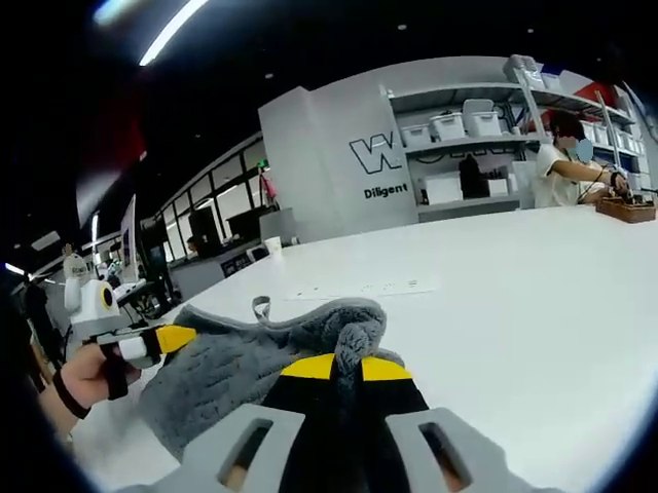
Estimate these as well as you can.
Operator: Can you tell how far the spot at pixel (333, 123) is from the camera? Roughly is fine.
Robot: It's about 8 ft away.
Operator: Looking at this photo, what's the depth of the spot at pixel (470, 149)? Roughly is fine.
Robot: Looks like 6 ft.
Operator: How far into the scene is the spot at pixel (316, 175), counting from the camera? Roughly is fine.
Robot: Looks like 8 ft.
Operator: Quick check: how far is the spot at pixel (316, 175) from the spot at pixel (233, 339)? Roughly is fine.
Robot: It comes to 9 ft.
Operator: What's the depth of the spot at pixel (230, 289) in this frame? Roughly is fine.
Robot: Depth: 2 ft.
